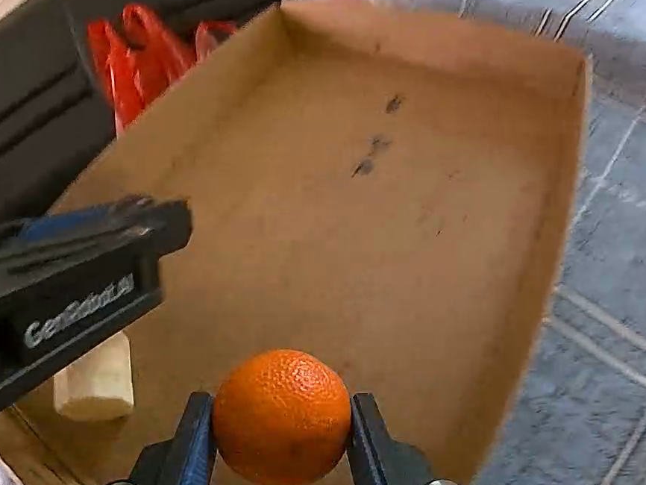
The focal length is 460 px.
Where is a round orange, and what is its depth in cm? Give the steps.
Location: (280, 412)
Endpoints: (212, 418), (350, 418)
Size in pixels = 350 − 212 = 138 px
Actual size ≈ 3.4 cm
Distance from the camera = focal length × actual size ÷ size in pixels = 460 × 3.4 ÷ 138 = 11.3 cm
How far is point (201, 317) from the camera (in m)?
0.192
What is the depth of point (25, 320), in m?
0.069
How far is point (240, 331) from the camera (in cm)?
18.3
